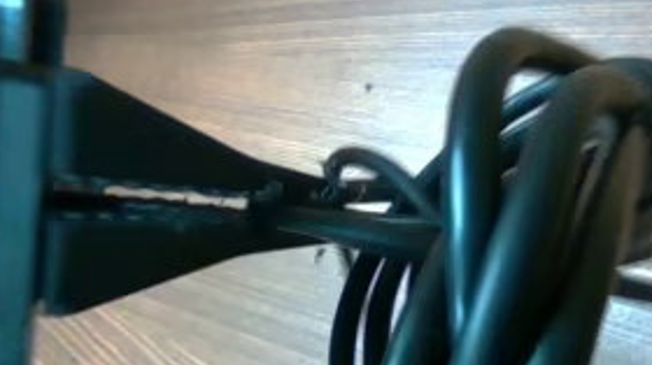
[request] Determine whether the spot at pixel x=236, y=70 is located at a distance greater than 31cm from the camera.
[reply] Yes
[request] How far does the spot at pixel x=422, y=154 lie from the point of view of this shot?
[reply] Approximately 44.0cm
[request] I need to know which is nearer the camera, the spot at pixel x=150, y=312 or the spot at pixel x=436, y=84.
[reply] The spot at pixel x=436, y=84
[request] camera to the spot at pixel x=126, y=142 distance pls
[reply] Approximately 16.6cm
